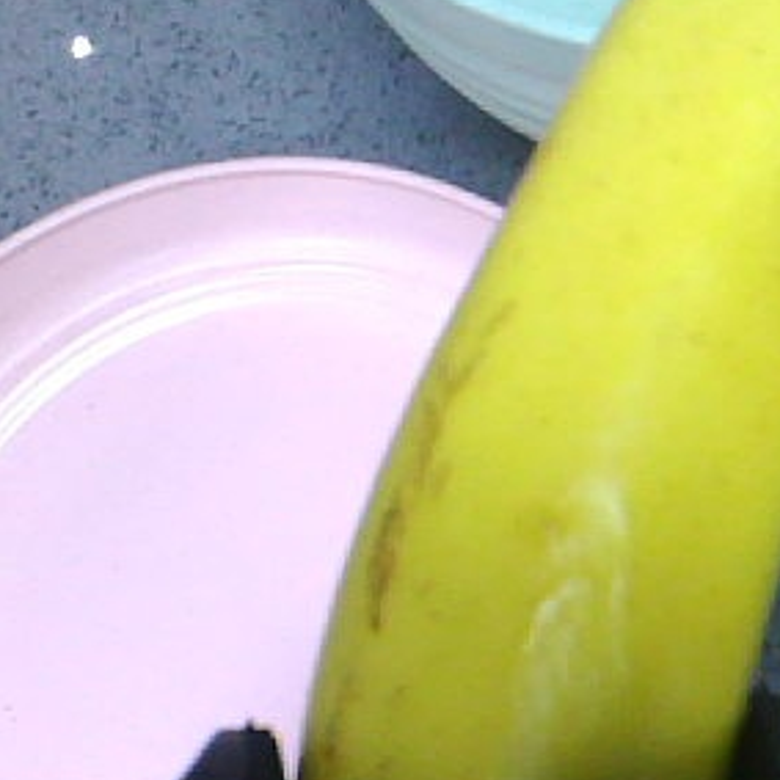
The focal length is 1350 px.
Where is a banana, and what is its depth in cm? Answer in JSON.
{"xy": [538, 668], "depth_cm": 10.4}
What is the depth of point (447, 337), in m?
0.12
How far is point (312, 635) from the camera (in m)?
0.28
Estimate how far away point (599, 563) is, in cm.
10.5
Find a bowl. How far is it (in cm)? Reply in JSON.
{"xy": [503, 15], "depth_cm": 20.9}
